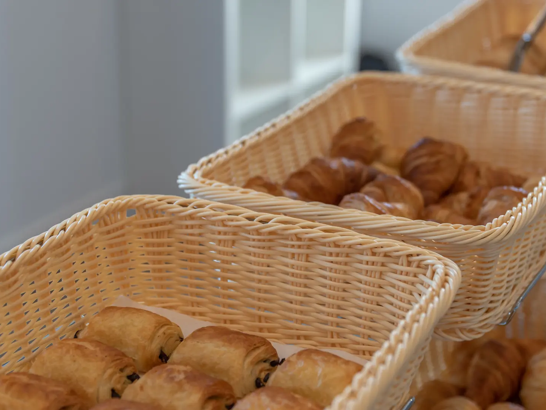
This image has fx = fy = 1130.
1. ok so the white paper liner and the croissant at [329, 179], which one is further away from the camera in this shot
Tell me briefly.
I'd go with the croissant.
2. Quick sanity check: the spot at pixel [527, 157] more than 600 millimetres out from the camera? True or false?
True
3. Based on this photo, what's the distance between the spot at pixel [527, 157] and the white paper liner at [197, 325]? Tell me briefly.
~537 millimetres
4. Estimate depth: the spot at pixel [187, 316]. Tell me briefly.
Estimated at 971 millimetres.
